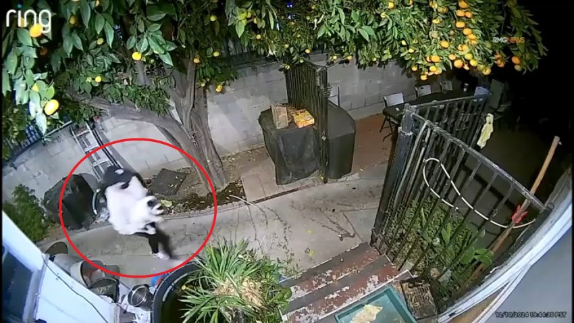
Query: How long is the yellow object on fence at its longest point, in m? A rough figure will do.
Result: 0.3
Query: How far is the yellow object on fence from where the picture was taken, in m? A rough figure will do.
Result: 3.8
